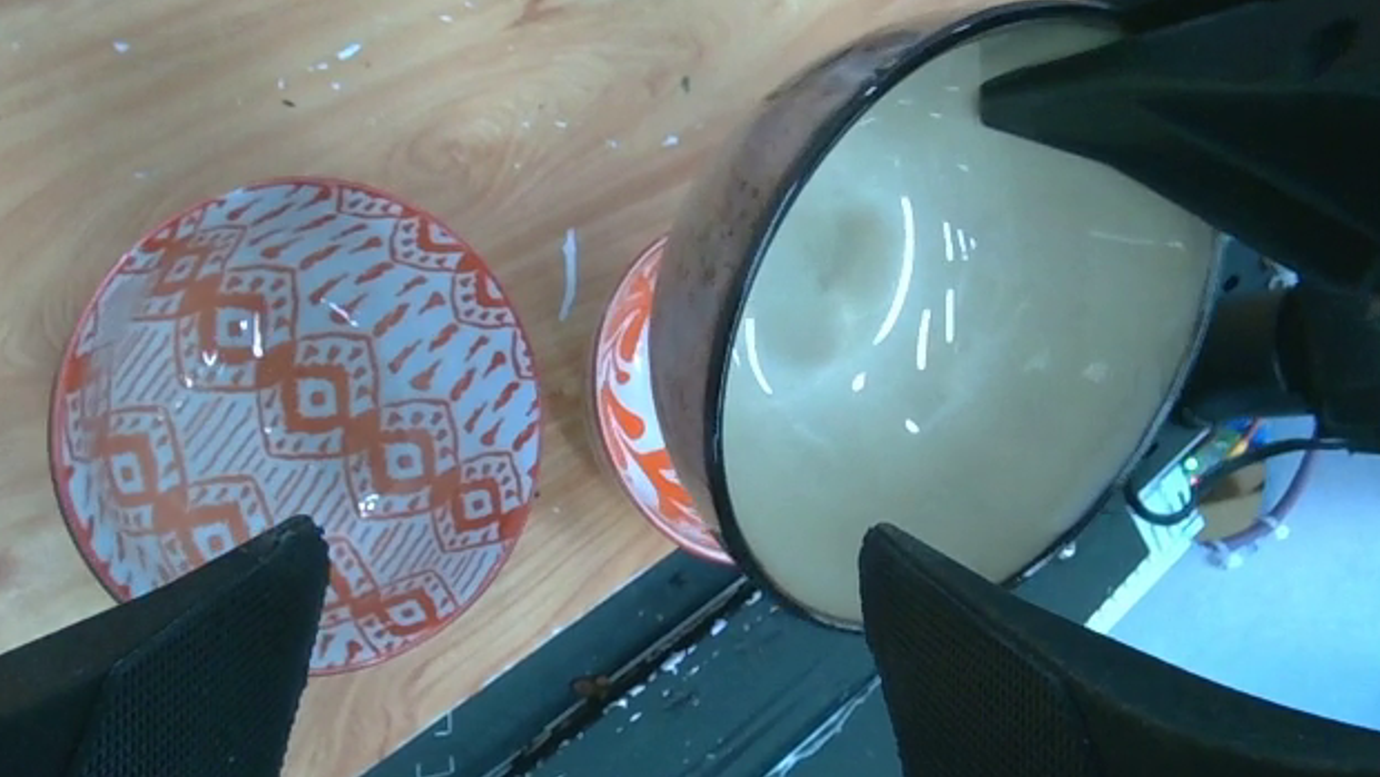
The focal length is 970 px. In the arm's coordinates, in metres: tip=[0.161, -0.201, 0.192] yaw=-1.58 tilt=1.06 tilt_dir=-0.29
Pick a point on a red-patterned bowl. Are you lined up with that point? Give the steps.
Red-patterned bowl: at (297, 375)
Where the gripper would land if lowered straight down: (385, 531)
Gap right in the image ≈ -0.026 m
Gap up in the image ≈ 0.043 m
Image right, in the arm's axes = (cos(yaw), sin(yaw)) = (cos(-1.58), sin(-1.58)) = (-0.009, -1.000)
Image up, in the arm's axes = (-sin(yaw), cos(yaw)) = (1.000, -0.009)
Move = gap right × image right + gap up × image up = -0.026 × (-0.009, -1.000) + 0.043 × (1.000, -0.009) = (0.043, 0.026) m
Target = tip + move = (0.161, -0.201) + (0.043, 0.026) = (0.204, -0.175) m
Distance to move = √(0.043² + 0.026²) = 0.050 m
Lined up (within 0.02 m)? 0.050 ≥ 0.02, so no
